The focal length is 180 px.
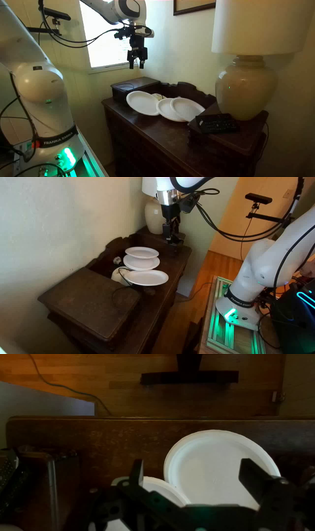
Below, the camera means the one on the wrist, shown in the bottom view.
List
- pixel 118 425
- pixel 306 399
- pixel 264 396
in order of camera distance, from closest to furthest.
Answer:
1. pixel 118 425
2. pixel 306 399
3. pixel 264 396

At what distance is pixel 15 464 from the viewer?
38.5 cm

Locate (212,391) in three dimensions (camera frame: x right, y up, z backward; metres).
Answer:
(0.405, 0.393, -1.363)

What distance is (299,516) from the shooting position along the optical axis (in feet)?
0.377

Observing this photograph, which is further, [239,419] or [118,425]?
[118,425]

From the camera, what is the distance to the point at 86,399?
153.1 centimetres

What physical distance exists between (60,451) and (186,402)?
1087mm

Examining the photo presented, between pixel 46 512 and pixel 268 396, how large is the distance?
1470 millimetres

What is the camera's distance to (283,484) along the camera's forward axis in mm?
114

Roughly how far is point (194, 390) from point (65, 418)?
1064 millimetres

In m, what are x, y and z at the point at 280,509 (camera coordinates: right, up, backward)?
(0.057, -0.031, -0.085)

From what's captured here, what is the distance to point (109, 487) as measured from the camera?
0.533m

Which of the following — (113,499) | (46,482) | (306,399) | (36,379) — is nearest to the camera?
(113,499)

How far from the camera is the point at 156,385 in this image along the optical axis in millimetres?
1420

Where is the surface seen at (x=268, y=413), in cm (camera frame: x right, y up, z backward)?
(80.5, 22.0, -131.9)

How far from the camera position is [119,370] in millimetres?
1454

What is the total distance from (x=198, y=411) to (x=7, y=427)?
3.786 ft

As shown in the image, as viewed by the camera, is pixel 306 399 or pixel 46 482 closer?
pixel 46 482

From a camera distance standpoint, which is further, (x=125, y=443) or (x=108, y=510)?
(x=125, y=443)

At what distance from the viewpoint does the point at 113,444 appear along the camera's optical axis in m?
0.517

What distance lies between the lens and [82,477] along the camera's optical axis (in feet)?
1.781

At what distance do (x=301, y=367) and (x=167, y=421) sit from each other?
3.642 ft

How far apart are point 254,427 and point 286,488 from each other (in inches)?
15.20
